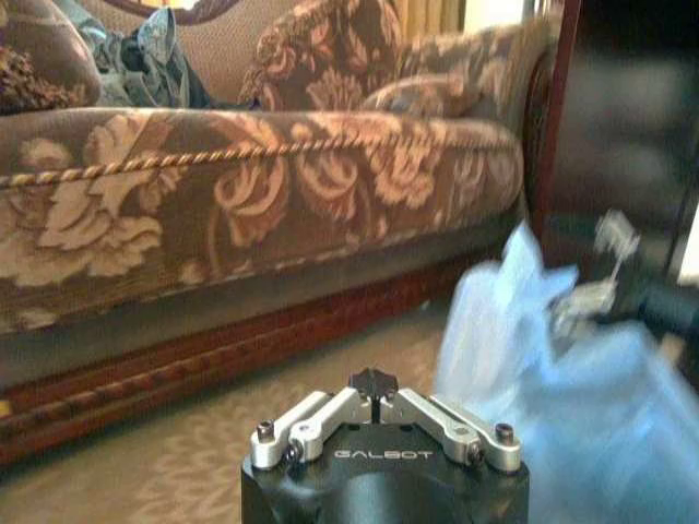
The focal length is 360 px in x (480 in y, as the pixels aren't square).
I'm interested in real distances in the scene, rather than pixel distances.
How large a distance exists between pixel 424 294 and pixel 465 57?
761 mm

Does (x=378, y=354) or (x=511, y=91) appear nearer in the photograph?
(x=378, y=354)

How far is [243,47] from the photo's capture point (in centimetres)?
140.9

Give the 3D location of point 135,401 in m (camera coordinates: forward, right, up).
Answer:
(0.621, -0.385, -0.178)

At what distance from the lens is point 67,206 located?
0.472m

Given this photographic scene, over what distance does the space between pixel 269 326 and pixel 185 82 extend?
62.7cm

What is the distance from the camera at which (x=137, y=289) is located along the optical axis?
532mm

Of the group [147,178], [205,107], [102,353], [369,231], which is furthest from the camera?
[205,107]

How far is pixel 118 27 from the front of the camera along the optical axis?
3.835 feet

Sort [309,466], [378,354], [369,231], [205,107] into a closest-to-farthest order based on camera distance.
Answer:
1. [309,466]
2. [369,231]
3. [378,354]
4. [205,107]

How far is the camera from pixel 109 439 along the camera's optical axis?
0.674 metres

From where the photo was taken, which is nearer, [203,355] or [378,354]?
[203,355]

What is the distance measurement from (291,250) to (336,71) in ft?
2.923

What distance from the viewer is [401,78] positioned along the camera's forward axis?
1568 millimetres

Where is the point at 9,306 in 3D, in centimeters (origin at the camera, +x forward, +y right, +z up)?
(45.2, -44.2, -3.9)

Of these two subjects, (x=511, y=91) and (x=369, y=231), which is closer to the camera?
(x=369, y=231)

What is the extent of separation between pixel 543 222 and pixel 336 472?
2.208ft

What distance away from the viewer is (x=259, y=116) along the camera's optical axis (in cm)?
66.2

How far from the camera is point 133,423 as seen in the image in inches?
27.90

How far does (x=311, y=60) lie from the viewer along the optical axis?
1317 millimetres

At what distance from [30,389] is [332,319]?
21.31 inches

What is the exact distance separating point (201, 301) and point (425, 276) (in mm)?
610

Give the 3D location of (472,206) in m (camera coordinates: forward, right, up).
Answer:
(0.984, 0.326, 0.123)
